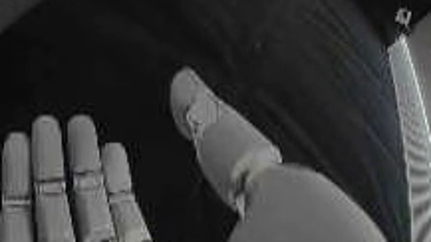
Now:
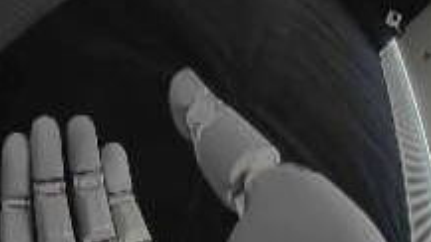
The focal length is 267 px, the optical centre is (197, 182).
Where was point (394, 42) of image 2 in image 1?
[402, 40]
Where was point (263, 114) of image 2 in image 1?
[269, 103]
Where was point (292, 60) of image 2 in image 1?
[300, 50]
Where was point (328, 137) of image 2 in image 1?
[333, 131]
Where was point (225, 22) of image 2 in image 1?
[234, 8]
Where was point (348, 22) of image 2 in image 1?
[357, 16]
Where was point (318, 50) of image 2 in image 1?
[327, 42]
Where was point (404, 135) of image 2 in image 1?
[408, 134]
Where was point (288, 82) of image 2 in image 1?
[296, 72]
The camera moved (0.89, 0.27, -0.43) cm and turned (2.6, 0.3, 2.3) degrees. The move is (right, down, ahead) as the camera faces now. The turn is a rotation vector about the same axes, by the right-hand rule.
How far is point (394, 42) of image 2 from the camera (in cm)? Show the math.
In image 1: (402, 40)
Lens distortion: too large to triangulate
Depth: about 215.7 cm
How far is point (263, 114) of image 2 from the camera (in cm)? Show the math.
In image 1: (269, 103)
Lens distortion: too large to triangulate
Depth: about 103.6 cm
